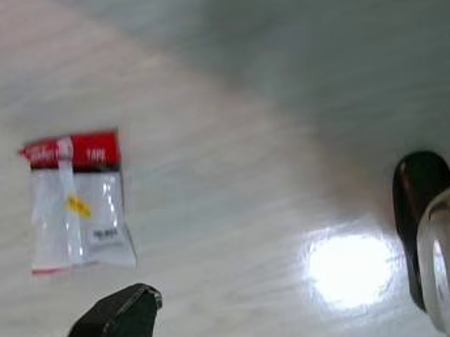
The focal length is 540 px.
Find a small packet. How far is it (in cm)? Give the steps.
Position in the image: (76, 169)
Opposite edges: (69, 134), (83, 264)
Size in the image = sqrt((83 - 69)**2 + (264 - 134)**2) = 131 px
Real size ~ 15.6 cm
Depth = focal length * real size / size in the image = 540 * 15.6 / 131 = 64.3 cm
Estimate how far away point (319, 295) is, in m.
0.652
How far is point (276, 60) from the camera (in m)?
0.583
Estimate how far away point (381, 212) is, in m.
0.622
